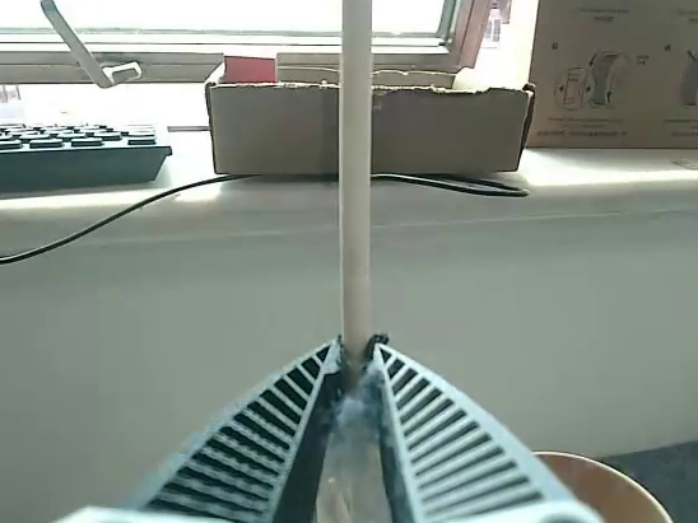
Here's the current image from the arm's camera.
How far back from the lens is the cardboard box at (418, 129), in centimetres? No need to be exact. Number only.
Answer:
32
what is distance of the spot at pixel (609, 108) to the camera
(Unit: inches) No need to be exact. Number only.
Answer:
16
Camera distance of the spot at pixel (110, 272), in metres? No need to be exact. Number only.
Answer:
0.33
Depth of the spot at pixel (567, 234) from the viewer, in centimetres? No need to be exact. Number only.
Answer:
38
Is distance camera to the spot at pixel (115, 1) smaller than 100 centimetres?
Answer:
yep
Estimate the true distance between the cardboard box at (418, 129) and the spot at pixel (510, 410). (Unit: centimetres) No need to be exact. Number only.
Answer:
25
